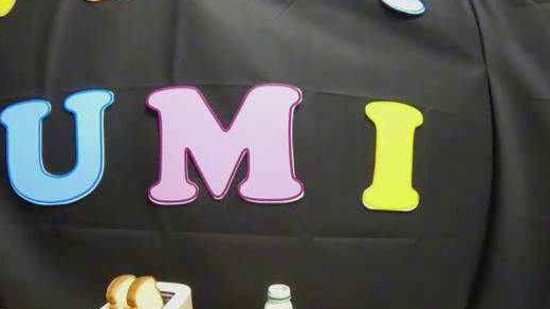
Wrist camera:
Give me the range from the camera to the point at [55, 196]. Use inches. 28.0
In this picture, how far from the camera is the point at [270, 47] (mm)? 853
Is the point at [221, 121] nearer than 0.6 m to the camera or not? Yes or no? no
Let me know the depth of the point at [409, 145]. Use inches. 34.5
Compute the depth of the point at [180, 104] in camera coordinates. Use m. 0.797
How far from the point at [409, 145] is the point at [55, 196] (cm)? 93.2
